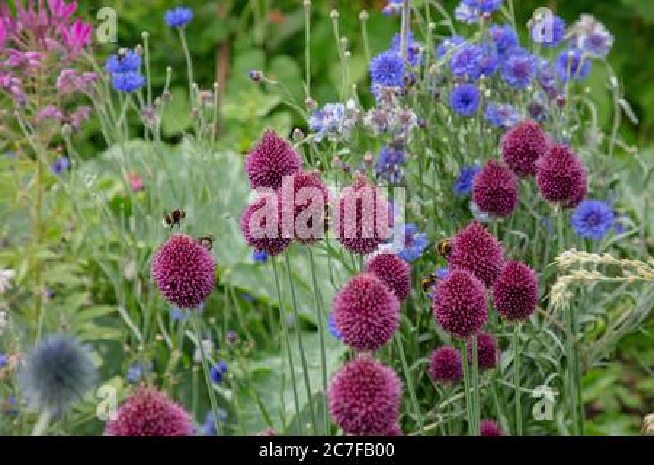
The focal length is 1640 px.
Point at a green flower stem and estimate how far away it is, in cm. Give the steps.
Position in the image: (207, 372)
Opposite edges: (192, 310), (220, 435)
Span in pixels = √((220 − 192)² + (435 − 310)²) = 128 px
Real span ≈ 6.5 cm
Distance from the camera = focal length × real span ÷ span in pixels = 1640 × 6.5 ÷ 128 = 83.3 cm
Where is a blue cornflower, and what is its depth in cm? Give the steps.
Position in the image: (592, 218)
Opposite edges: (570, 221), (614, 217)
Span in pixels = √((614 − 570)² + (221 − 217)²) = 44 px
Real span ≈ 2.8 cm
Distance from the camera = focal length × real span ÷ span in pixels = 1640 × 2.8 ÷ 44 = 104.4 cm
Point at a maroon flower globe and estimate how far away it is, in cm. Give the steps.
Position in the image: (150, 416)
Opposite edges: (106, 423), (189, 416)
Span in pixels = √((189 − 106)² + (423 − 416)²) = 83 px
Real span ≈ 3.5 cm
Distance from the camera = focal length × real span ÷ span in pixels = 1640 × 3.5 ÷ 83 = 69.2 cm
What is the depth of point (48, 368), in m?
0.789
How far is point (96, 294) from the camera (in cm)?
136.2
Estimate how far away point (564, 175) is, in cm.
92.3
